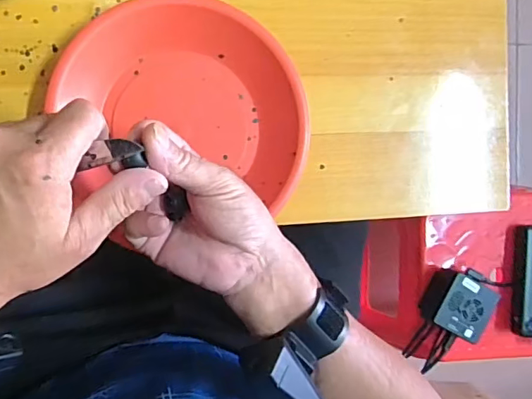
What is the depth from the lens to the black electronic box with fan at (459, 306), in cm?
67.5
